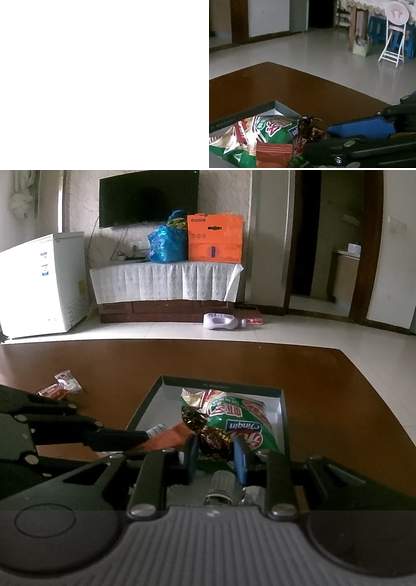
<question>nearer the camera? the surface at (288,82) or the open box located at (217,126)</question>
<answer>the open box located at (217,126)</answer>
<question>What's the depth of the surface at (351,58) in this frame?</question>
<answer>approximately 8.6 ft</answer>
<question>Estimate depth: the surface at (320,102).</question>
<answer>approximately 1.4 ft</answer>
<question>Is the surface at (253,68) nearer to the point the photo was taken from than the surface at (244,27)? (yes/no)</question>
<answer>yes</answer>
<question>is the surface at (414,14) further away than 5 ft from cam
(yes/no)</question>
<answer>yes</answer>
<question>distance camera the surface at (341,74)</question>
<answer>approximately 6.7 ft</answer>
<question>how far the open box located at (217,126) from the surface at (288,82)</question>
<answer>approximately 0.8 ft</answer>
